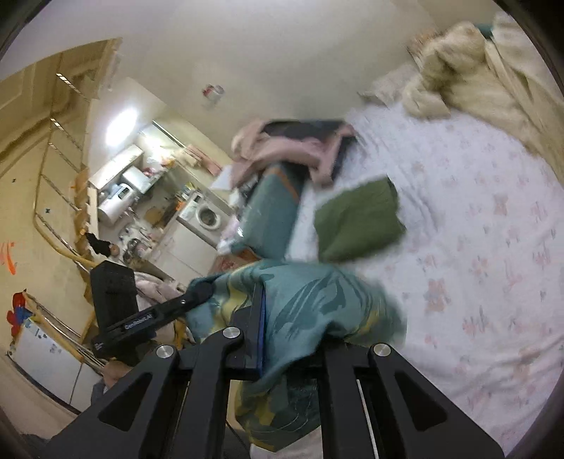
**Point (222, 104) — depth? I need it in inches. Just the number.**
57.3

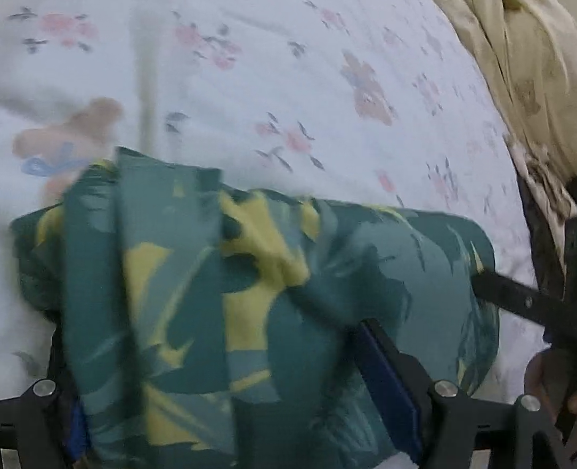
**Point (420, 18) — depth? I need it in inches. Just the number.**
16.4

